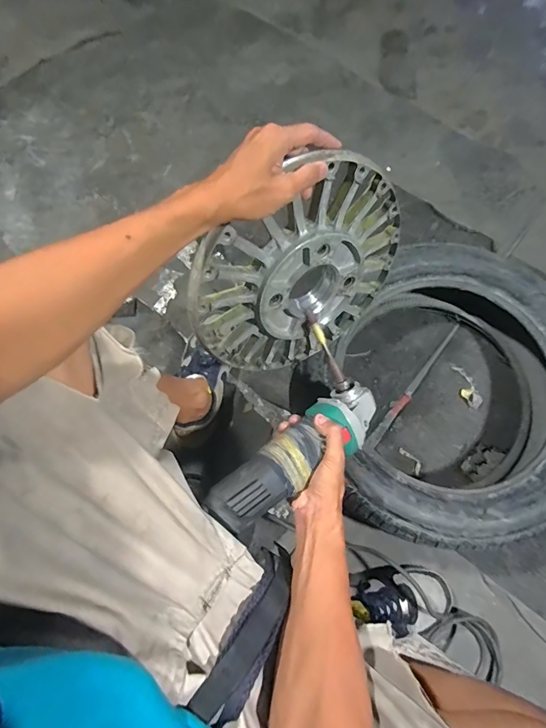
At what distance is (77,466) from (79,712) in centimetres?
16.6

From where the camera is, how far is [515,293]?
70.1 cm

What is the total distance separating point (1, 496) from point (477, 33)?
1550mm

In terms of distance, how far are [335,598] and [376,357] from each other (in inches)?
19.88

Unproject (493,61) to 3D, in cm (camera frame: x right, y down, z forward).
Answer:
(60.2, -82.7, 109.0)

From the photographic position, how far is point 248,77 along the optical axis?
1.085 meters

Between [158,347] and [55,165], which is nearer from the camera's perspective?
[158,347]

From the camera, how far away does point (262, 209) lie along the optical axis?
37.5cm

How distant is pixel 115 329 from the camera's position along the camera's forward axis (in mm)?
520

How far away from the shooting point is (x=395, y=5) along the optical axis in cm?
117.2

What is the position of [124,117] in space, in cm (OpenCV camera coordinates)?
(-39.4, -65.3, 105.4)

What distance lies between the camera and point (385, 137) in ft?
3.344

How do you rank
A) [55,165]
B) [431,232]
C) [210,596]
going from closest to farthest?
[210,596] < [431,232] < [55,165]

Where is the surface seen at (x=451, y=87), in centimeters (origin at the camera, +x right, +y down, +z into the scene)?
(48.1, -74.2, 107.0)

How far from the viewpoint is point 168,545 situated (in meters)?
0.373

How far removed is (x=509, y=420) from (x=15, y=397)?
0.822 m

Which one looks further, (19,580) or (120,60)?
(120,60)

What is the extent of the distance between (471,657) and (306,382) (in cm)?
53.1

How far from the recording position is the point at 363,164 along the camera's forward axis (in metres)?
0.439

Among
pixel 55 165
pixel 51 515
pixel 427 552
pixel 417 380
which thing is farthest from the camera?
pixel 55 165

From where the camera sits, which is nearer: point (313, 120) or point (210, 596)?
point (210, 596)

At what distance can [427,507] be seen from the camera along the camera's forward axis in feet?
1.936

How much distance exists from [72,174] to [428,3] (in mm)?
1143
